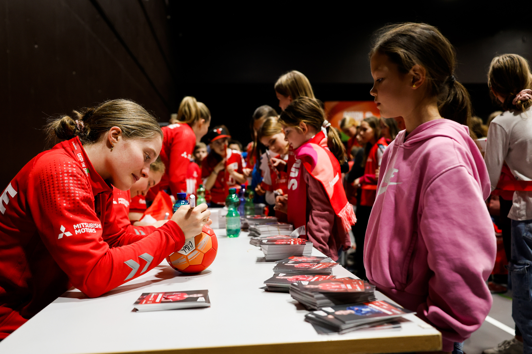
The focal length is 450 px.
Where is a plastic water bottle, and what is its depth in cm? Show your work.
Location: (232, 214)
Endpoints: (232, 188), (233, 236)
Span in the image = sqrt((233 - 232)**2 + (236 - 188)**2) = 48 px
Real span ~ 21.4 cm
Depth = focal length * real span / span in the image = 450 * 21.4 / 48 = 200.6 cm
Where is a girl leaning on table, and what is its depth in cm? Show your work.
Location: (422, 183)
Endpoints: (412, 23), (446, 350)
Span in the image = sqrt((446 - 412)**2 + (350 - 23)**2) = 329 px
Real span ~ 83.1 cm
Depth = focal length * real span / span in the image = 450 * 83.1 / 329 = 113.7 cm
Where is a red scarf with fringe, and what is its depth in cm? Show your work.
Location: (321, 173)
Endpoints: (308, 141), (346, 232)
Span in the image = sqrt((346 - 308)**2 + (232 - 141)**2) = 99 px
Real span ~ 43.1 cm
Depth = focal length * real span / span in the image = 450 * 43.1 / 99 = 195.9 cm
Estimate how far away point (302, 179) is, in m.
1.973
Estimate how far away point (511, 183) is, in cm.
212.1
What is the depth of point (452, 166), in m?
1.056
